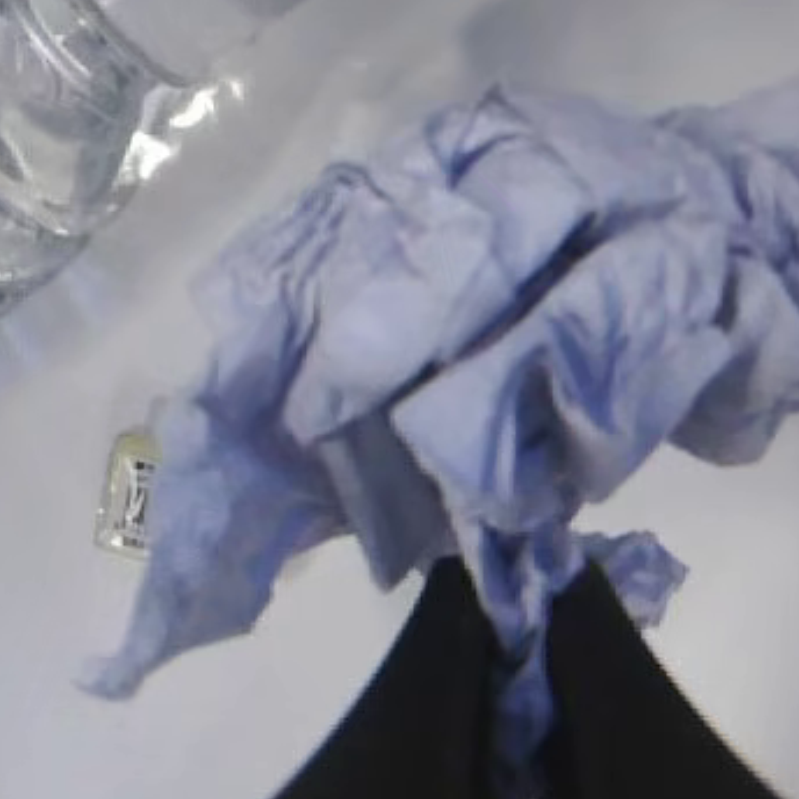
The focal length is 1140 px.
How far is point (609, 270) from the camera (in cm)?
9.6
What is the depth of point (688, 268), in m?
0.097
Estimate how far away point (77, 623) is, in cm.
22.3
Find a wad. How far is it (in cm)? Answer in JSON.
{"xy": [586, 305], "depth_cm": 9.6}
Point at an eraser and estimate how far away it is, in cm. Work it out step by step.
Location: (128, 488)
Endpoints: (119, 555), (135, 428)
Span in the image = √((135 − 119)² + (555 − 428)²) = 128 px
Physical span ≈ 2.3 cm
Depth = focal length × physical span ÷ span in the image = 1140 × 2.3 ÷ 128 = 20.5 cm
